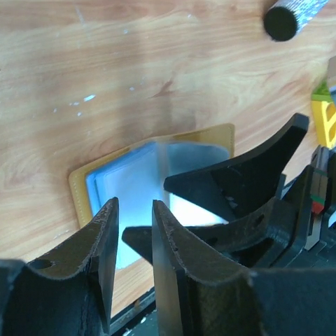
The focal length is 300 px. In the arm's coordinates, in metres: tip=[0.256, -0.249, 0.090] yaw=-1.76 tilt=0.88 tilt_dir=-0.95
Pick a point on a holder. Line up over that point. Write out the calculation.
Holder: pixel (129, 171)
Spot straight below the gripper: (58, 168)
Offset right in the image ≈ 0.053 m
Offset up in the image ≈ -0.010 m
Image right, in the arm's axes = (cos(yaw), sin(yaw)) = (cos(-1.76), sin(-1.76)) = (-0.188, -0.982)
Image up, in the arm's axes = (-sin(yaw), cos(yaw)) = (0.982, -0.188)
Move = offset right × image right + offset up × image up = 0.053 × (-0.188, -0.982) + (-0.010) × (0.982, -0.188) = (-0.020, -0.050) m
New position = tip + move = (0.256, -0.249) + (-0.020, -0.050) = (0.236, -0.299) m
Length of the move = √((-0.020)² + (-0.050)²) = 0.054 m
Lined up already (within 0.02 m)? 0.054 ≥ 0.02, so no
